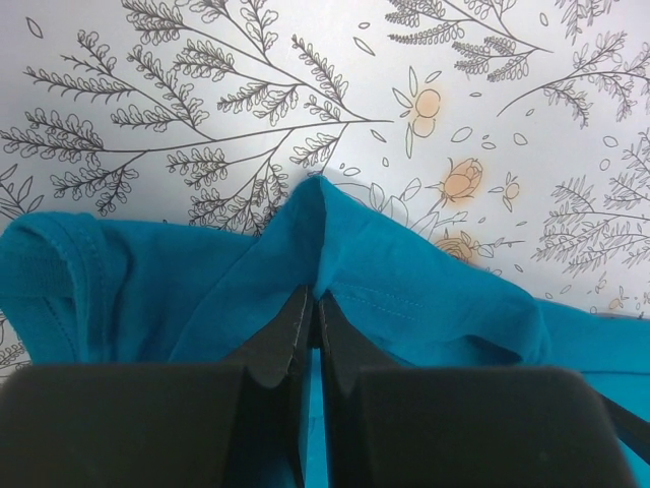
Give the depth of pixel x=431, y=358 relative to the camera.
From where the picture was taken, pixel x=431, y=358 is about 18.8 centimetres away.
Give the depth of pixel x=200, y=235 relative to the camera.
From where the picture was taken, pixel x=200, y=235 is about 13.3 centimetres away.
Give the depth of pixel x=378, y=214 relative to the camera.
From where the picture was taken, pixel x=378, y=214 is about 15.1 centimetres away.
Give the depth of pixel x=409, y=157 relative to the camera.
From where the picture was taken, pixel x=409, y=157 is about 15.4 centimetres away.
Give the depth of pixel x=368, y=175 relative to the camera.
From where the picture was taken, pixel x=368, y=175 is about 15.2 centimetres away.
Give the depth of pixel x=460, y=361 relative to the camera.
From where the picture was taken, pixel x=460, y=361 is about 19.5 centimetres away.
